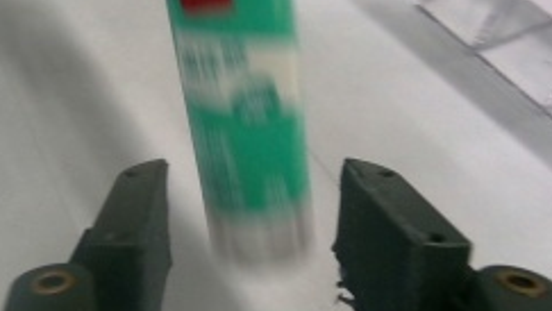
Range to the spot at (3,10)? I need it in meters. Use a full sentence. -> From where the picture was taken, the spot at (3,10) is about 0.226 meters away.
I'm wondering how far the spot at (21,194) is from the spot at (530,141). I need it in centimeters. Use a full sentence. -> In the real scene, the spot at (530,141) and the spot at (21,194) are separated by 19.9 centimeters, point to point.
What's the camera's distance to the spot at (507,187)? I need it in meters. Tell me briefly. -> The depth of the spot at (507,187) is 0.198 meters.
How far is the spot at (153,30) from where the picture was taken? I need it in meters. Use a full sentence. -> Seen from the camera, the spot at (153,30) lies at a depth of 0.230 meters.
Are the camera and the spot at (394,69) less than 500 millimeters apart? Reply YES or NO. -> YES.
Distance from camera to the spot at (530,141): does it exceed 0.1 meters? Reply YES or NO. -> YES.
